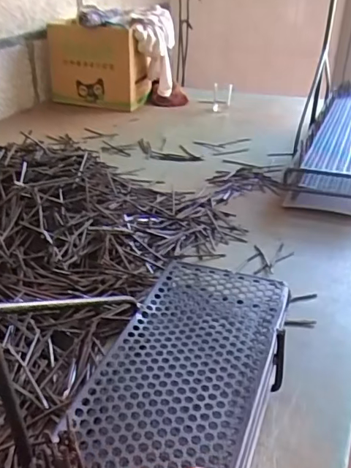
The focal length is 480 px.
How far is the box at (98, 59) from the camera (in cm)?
152.0
